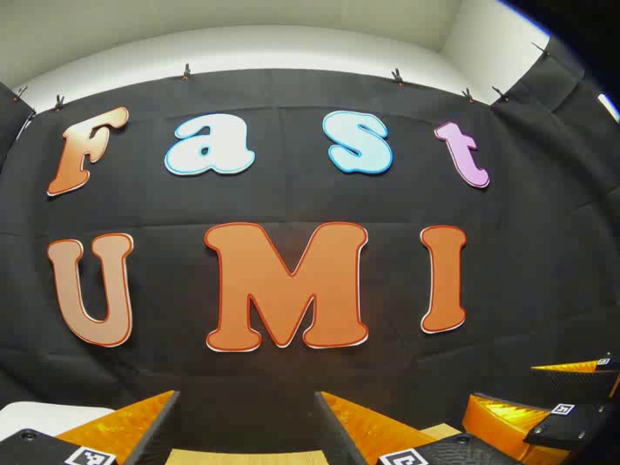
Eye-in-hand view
From the viewpoint of this photo, the point at (196, 116) is 76.8 cm away.
The z-distance from the camera to the point at (81, 279) is 55.5 cm.
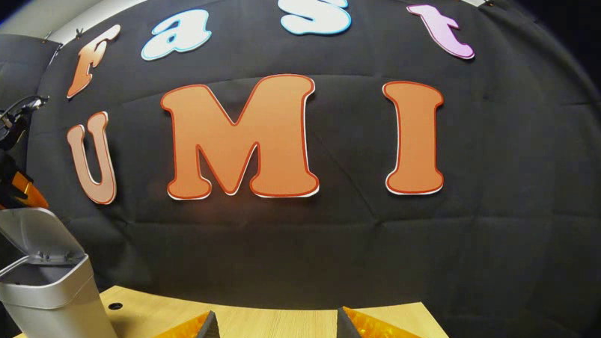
From the viewpoint of this photo, the point at (352, 176) is 51.8 cm away.
The z-distance from the camera to the point at (207, 206) is 53.4 cm.
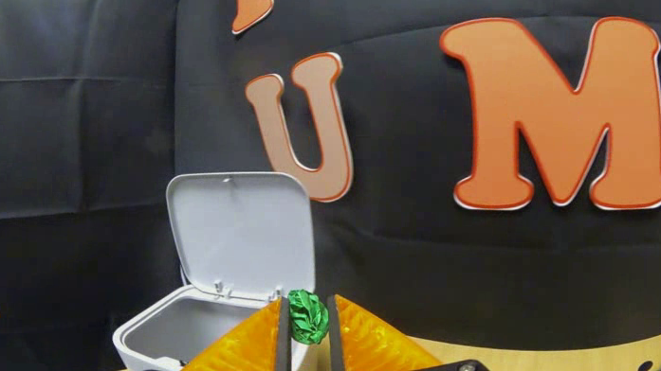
From the viewpoint of this photo, the green crumpled paper @ (308, 315) is 13.8 cm away.
The z-distance from the camera to the point at (443, 227) is 48.5 cm.
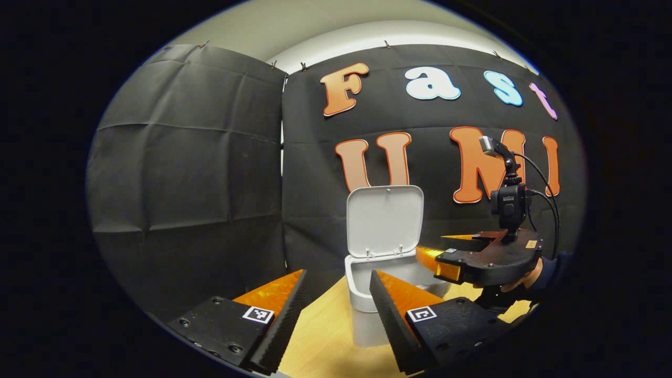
From the viewpoint of this photo, the point at (265, 278) is 70.3 cm away.
The z-distance from the camera to the point at (249, 198) is 70.0 cm.
